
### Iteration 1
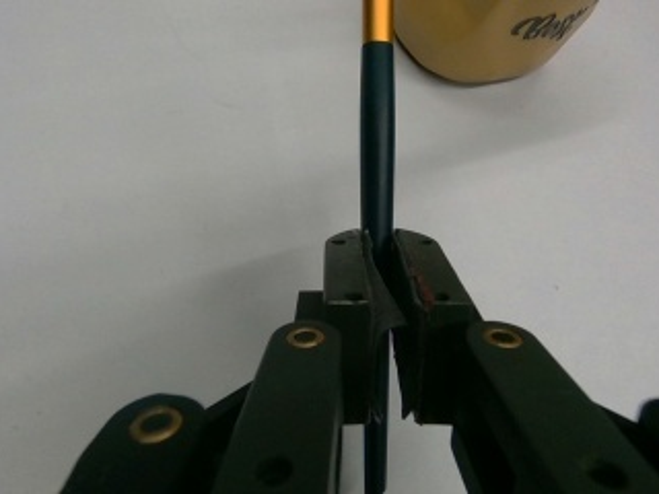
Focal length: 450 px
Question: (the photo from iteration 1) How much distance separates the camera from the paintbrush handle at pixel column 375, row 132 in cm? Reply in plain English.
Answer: Roughly 8.9 cm from the viewpoint.

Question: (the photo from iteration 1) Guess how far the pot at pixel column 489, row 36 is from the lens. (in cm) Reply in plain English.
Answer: 16.3 cm from the camera.


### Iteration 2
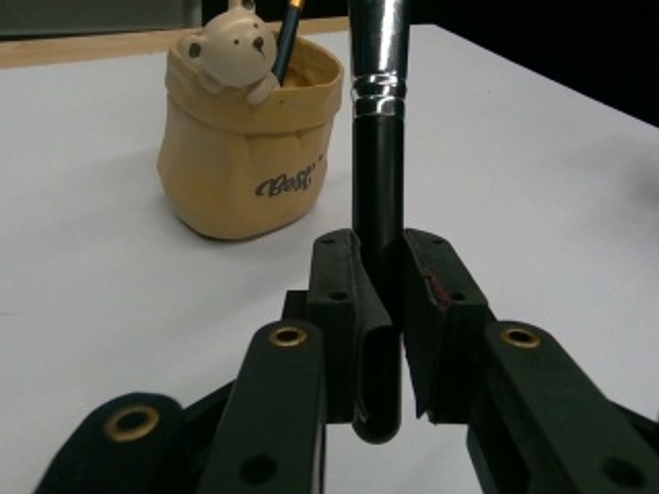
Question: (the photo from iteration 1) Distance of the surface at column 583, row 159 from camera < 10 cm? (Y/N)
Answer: N

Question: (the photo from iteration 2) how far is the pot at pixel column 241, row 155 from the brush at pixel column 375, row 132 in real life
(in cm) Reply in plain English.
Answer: 10.9 cm


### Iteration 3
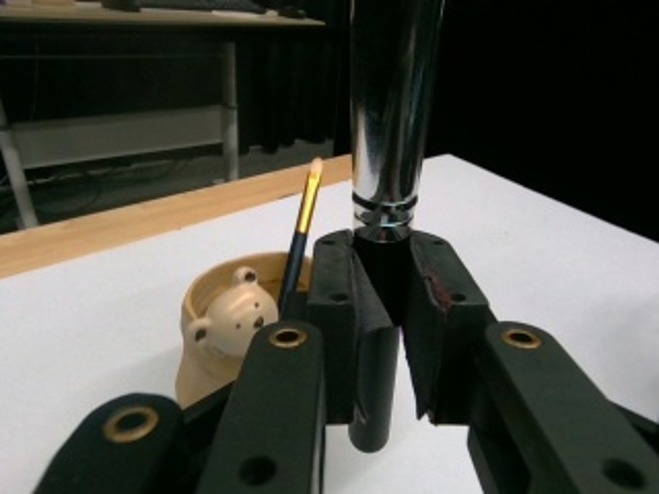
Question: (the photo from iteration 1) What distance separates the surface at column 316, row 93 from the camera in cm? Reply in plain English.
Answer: I'd estimate 17.1 cm.

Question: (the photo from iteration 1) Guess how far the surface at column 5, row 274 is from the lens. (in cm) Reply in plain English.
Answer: About 12.0 cm.

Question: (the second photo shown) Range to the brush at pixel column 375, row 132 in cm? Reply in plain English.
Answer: 8.8 cm.

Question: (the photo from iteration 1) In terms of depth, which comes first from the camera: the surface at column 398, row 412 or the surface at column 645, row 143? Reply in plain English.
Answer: The surface at column 398, row 412 is nearer the lens.

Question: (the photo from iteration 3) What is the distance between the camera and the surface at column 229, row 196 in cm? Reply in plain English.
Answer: Depth: 49.5 cm.

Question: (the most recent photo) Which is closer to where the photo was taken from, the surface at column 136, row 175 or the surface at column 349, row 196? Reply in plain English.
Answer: The surface at column 349, row 196, by the look of it.

